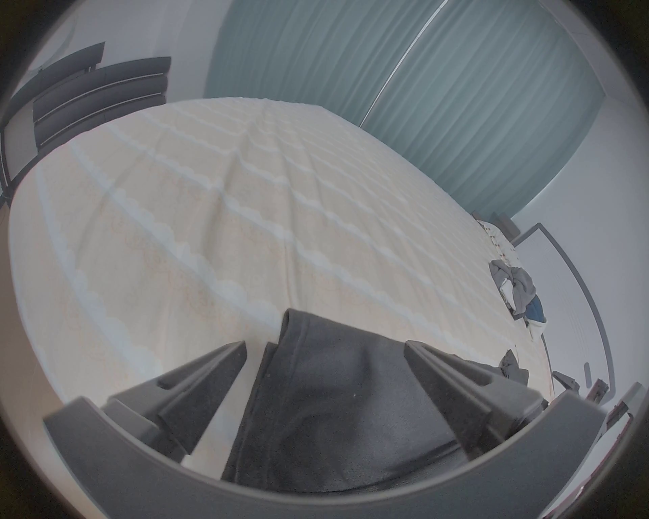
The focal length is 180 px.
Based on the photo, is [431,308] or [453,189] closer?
[431,308]

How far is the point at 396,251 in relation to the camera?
0.245 meters

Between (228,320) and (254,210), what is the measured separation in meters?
0.113

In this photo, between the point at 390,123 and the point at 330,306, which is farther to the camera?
the point at 390,123

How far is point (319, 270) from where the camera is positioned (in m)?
0.166

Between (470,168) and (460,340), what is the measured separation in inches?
64.46

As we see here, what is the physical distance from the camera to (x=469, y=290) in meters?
0.306

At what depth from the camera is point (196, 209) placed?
140mm

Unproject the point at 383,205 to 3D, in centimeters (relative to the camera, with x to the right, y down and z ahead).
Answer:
(11.5, -10.3, 31.9)

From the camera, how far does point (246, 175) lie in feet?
0.651

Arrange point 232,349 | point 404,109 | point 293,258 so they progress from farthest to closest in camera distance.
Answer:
point 404,109 > point 293,258 > point 232,349

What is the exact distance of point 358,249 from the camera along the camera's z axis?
20.9 cm

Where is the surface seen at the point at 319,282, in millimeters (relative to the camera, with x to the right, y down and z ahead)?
(-4, 20, 158)

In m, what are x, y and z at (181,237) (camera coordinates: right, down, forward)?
(-0.117, -0.018, 0.120)

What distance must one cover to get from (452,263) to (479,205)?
5.373ft

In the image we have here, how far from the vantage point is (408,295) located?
202 millimetres

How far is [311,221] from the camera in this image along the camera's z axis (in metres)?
0.200

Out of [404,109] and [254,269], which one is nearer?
[254,269]

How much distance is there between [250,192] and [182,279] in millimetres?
122

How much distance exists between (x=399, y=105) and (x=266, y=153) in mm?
1383

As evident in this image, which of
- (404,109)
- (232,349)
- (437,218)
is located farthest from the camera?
(404,109)

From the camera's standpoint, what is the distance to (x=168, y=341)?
8.0cm

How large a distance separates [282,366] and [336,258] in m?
0.116
